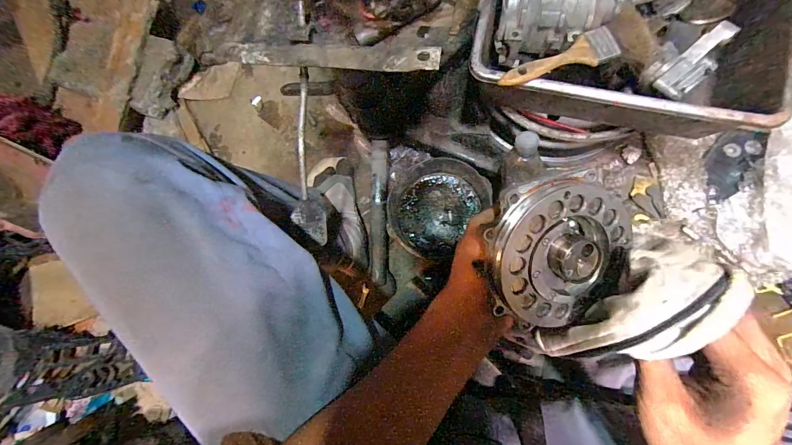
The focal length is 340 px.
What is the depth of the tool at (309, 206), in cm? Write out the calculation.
Opposite edges: (307, 67), (307, 233)
Real size across the view ≈ 20.0 cm
Size in the image = 233 − 67 = 166 px
Depth = focal length × real size ÷ size in the image = 340 × 20.0 ÷ 166 = 41.0 cm
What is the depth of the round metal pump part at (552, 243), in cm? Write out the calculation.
Opposite edges: (560, 178), (560, 327)
Real size across the view ≈ 12.0 cm
Size in the image = 327 − 178 = 149 px
Depth = focal length × real size ÷ size in the image = 340 × 12.0 ÷ 149 = 27.4 cm
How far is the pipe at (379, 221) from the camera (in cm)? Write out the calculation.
Opposite edges: (379, 139), (379, 285)
Real size across the view ≈ 28.4 cm
Size in the image = 285 − 139 = 146 px
Depth = focal length × real size ÷ size in the image = 340 × 28.4 ÷ 146 = 66.1 cm
